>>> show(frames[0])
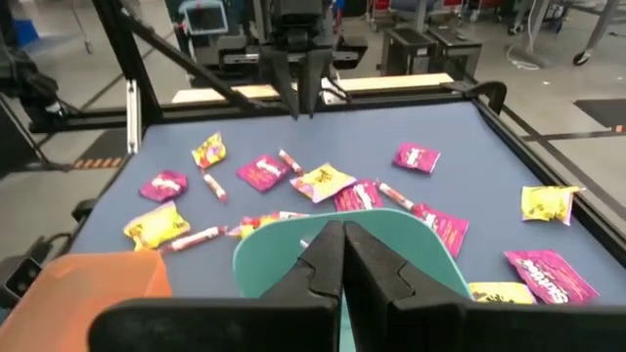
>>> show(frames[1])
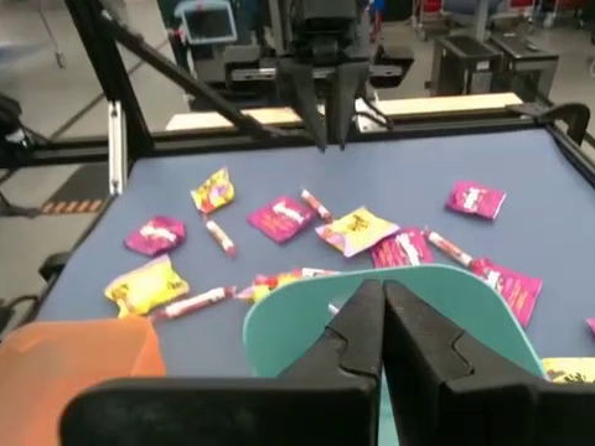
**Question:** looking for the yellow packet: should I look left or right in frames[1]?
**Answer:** left

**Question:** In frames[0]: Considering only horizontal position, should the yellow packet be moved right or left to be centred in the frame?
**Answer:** right

